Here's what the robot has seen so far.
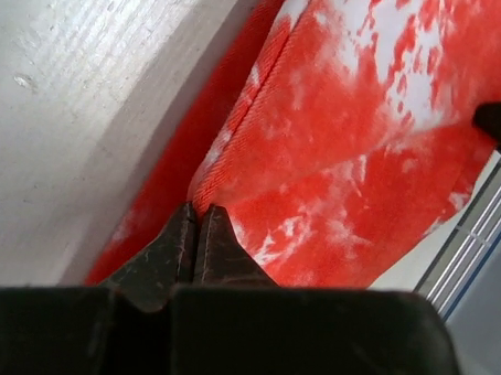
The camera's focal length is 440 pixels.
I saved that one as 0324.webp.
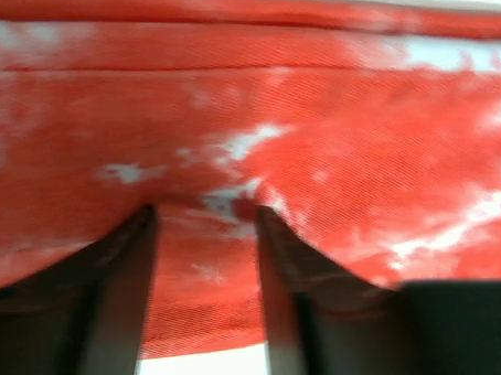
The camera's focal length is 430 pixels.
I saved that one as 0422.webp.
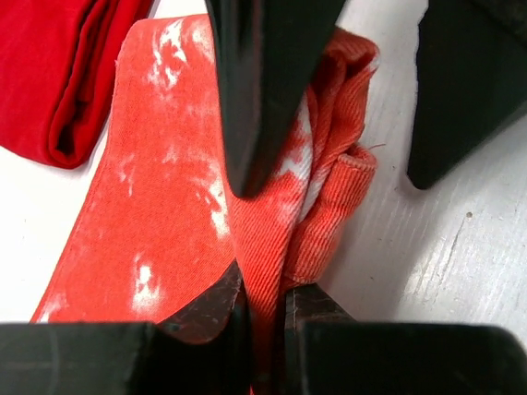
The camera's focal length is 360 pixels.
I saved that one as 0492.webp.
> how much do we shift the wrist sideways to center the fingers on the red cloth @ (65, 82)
Left: 16.3 cm
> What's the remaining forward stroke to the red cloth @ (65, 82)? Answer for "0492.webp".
Around 16.9 cm
